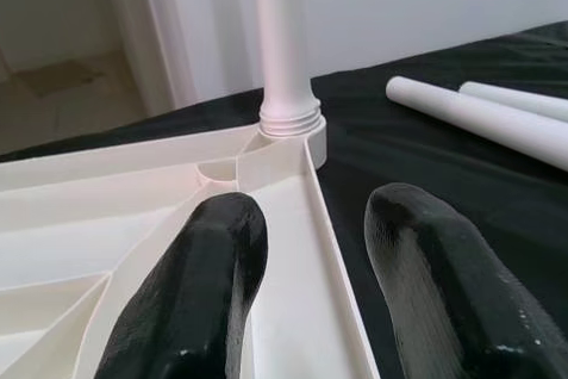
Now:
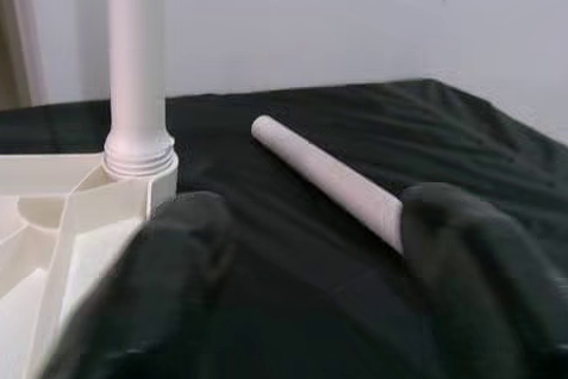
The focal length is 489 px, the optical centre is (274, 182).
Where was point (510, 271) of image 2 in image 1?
on the gripper
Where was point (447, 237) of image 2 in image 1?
on the gripper
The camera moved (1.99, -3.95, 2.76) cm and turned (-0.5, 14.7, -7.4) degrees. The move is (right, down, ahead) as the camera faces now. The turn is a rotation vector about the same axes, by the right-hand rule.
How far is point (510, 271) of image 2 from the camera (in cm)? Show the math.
In image 1: it moves with the camera, so can't triangulate
Estimated depth ~ 6.6 cm
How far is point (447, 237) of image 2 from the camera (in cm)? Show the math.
In image 1: it moves with the camera, so can't triangulate
Estimated depth ~ 7.9 cm
